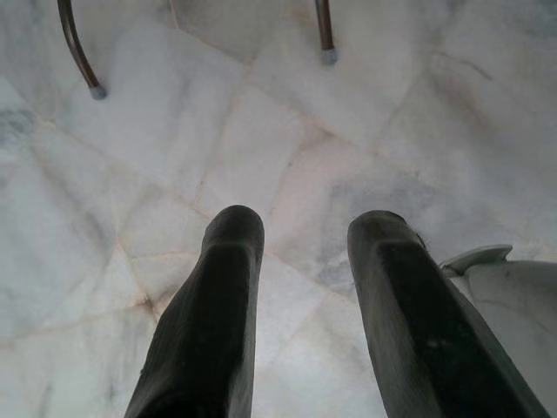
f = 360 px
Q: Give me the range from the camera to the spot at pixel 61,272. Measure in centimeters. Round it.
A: 68
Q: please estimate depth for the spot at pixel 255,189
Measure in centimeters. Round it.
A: 60
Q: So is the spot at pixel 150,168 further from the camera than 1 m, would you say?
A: no
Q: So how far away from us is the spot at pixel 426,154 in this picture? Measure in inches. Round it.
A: 22
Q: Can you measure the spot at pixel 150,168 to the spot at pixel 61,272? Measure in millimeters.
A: 273
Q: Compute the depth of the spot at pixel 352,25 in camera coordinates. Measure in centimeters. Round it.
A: 56
